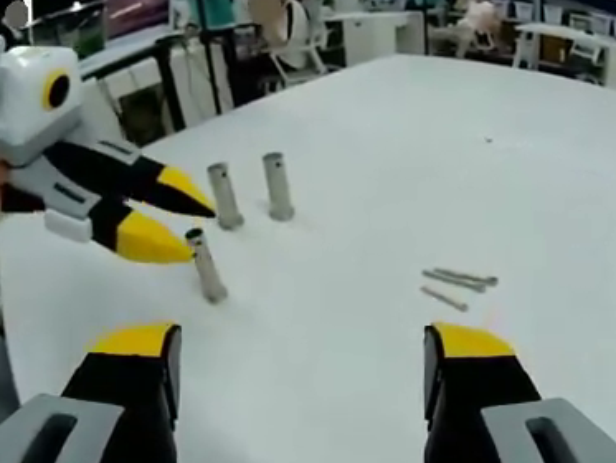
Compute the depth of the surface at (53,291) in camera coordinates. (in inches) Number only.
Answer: 10.8
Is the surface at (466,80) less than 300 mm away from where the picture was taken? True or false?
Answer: false
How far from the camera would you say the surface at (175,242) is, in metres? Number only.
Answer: 0.202
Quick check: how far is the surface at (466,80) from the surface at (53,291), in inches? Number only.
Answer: 35.0
